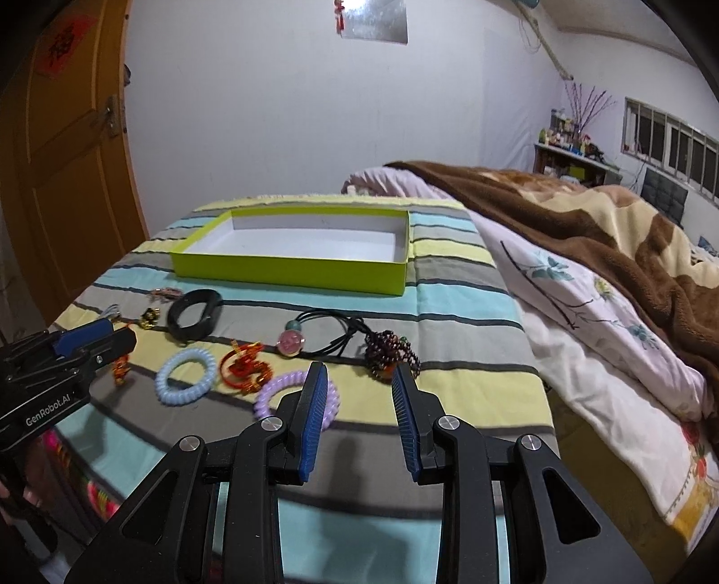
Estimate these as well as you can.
Less than 82 cm from the camera: is that where point (330, 153) is? -> no
Of point (224, 118) and point (254, 303), which sits deeper in the scene? Tell me briefly. -> Point (224, 118), I'd say.
farther from camera: point (532, 316) or point (297, 407)? Tell me briefly. -> Point (532, 316).
Give the 3D distance separating point (297, 407) and point (330, 153). Give it in centimetres. Tell me briefly. -> Just about 146.3 cm.
